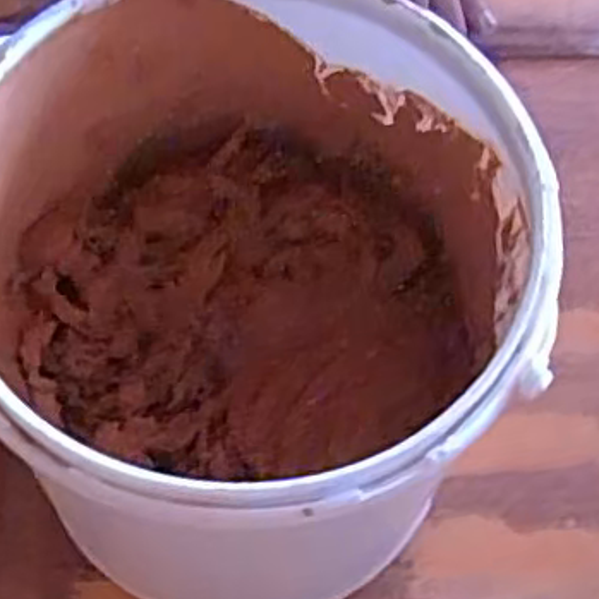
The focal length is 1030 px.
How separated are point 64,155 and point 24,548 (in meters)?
0.164

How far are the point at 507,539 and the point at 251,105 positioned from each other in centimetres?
20.7

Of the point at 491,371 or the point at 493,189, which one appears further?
the point at 493,189

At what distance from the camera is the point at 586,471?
1.490 feet

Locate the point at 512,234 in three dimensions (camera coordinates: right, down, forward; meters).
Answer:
(0.066, -0.021, 0.328)

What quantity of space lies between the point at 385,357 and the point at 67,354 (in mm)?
115

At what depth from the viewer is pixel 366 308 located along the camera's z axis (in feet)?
1.276

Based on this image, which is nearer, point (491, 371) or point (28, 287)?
point (491, 371)

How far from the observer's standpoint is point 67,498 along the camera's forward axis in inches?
16.92

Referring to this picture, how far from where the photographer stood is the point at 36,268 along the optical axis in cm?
36.9

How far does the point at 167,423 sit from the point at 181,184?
0.305ft

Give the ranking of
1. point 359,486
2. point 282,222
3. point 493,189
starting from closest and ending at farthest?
point 359,486, point 493,189, point 282,222

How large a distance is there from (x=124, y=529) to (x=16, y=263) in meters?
0.129

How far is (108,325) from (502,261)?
0.460 ft

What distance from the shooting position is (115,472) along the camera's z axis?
26.1 centimetres

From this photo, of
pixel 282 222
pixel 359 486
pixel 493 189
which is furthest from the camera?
pixel 282 222

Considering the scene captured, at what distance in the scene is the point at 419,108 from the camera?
0.357 meters

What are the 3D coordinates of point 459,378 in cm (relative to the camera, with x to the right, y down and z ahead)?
(5.7, 2.8, 37.5)

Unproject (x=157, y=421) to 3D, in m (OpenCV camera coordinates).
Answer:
(-0.051, 0.043, 0.365)

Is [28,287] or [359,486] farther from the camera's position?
[28,287]

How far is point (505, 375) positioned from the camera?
0.272 metres

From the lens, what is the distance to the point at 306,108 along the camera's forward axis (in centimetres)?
39.9

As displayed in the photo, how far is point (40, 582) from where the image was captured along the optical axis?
1.372 ft
